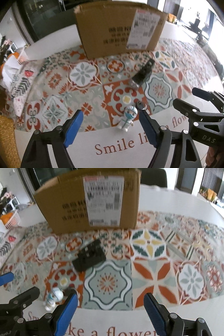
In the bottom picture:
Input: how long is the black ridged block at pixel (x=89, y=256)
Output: About 6.7 cm
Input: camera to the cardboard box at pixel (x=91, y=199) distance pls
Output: About 18.4 cm
